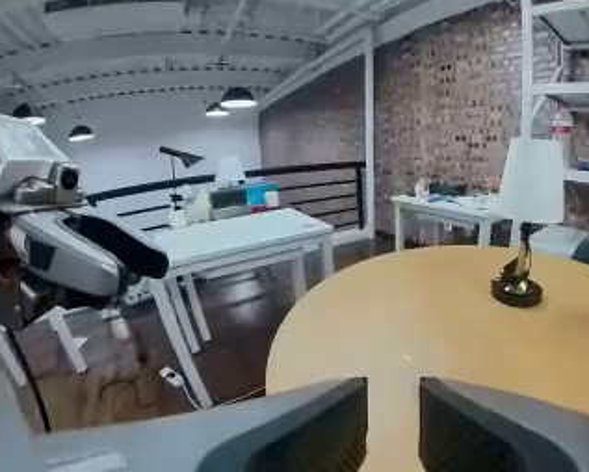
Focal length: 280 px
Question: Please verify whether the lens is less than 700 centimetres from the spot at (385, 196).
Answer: Yes

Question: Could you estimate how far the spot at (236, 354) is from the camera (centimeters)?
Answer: 173.2

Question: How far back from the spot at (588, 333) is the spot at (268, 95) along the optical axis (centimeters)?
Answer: 594.4

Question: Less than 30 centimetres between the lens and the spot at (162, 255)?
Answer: Yes

